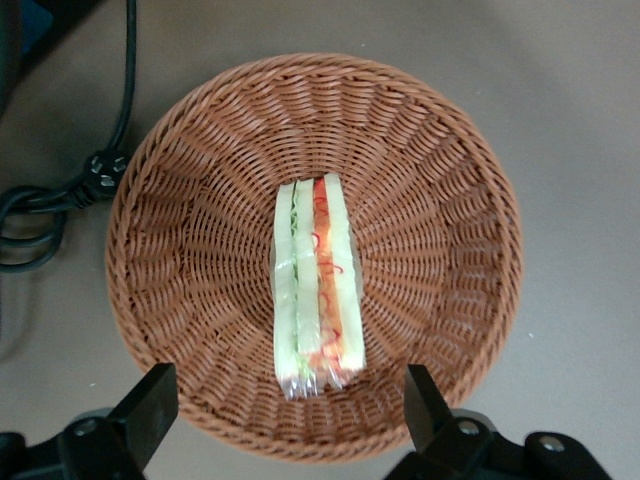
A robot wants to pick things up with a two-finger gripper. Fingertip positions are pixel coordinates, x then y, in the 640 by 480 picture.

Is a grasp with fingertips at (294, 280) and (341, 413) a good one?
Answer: No

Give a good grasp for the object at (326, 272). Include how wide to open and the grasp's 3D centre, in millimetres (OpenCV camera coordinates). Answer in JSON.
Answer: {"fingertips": [[253, 308], [382, 308]], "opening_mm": 76, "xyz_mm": [-2, 37, 229]}

